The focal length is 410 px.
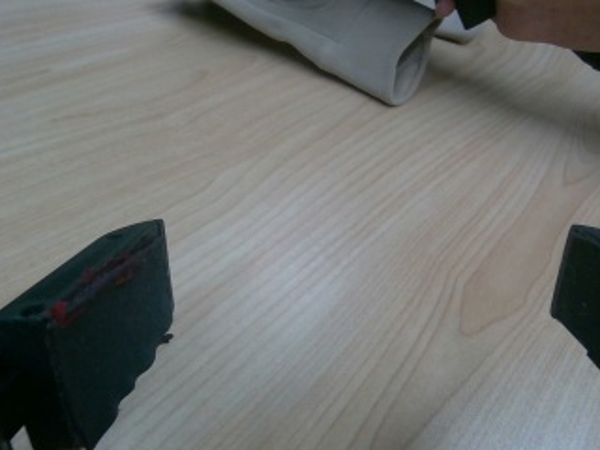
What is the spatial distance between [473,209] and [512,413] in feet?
0.323

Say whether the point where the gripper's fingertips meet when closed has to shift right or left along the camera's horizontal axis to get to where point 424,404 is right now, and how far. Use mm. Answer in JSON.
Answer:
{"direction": "right", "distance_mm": 23}

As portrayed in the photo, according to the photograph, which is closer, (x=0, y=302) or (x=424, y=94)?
(x=0, y=302)

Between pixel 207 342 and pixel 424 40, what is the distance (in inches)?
9.35

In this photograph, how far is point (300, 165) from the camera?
210 millimetres

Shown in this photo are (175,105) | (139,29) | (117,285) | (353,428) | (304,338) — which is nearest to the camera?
(117,285)

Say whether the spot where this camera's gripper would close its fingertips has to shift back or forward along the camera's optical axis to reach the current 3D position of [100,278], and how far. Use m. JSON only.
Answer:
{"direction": "back", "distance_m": 0.043}

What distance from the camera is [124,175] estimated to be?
196 mm

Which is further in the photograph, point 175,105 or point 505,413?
point 175,105

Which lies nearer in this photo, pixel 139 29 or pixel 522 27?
pixel 522 27

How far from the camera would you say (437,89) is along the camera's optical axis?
28.2cm

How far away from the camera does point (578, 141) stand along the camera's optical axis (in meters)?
0.247

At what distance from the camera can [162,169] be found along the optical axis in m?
0.201

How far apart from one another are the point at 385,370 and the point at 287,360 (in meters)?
0.033

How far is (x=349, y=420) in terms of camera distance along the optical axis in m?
0.123

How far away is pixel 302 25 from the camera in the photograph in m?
0.277

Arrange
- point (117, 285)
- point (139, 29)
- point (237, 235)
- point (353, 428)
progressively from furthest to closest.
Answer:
point (139, 29) > point (237, 235) > point (353, 428) > point (117, 285)

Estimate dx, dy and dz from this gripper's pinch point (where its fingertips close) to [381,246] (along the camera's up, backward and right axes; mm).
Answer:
(-3, -62, 18)

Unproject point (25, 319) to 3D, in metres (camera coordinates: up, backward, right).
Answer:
(-0.013, -0.057, -0.037)

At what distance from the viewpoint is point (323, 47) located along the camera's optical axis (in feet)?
0.894

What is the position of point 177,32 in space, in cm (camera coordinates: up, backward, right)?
(14.8, -31.7, -9.4)

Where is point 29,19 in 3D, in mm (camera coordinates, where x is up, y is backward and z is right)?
(155, -315, -203)

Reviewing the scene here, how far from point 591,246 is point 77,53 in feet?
1.033

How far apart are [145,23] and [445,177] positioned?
0.872 feet

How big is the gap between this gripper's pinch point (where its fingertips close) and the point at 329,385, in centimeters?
4.9

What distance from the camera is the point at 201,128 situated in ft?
0.748

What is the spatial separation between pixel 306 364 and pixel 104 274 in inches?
3.27
